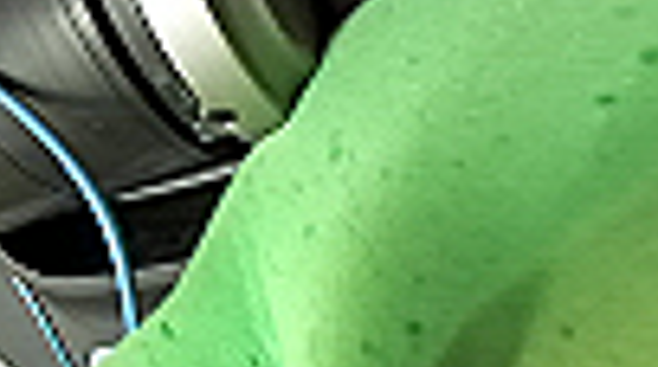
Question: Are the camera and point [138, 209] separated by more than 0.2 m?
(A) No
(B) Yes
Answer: B

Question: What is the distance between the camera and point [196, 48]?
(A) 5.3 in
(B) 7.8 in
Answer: A

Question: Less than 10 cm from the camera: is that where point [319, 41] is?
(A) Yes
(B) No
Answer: B

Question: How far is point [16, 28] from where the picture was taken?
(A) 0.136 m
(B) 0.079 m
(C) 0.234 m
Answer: A

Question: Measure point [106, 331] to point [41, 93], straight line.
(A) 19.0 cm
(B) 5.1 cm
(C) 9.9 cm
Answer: A

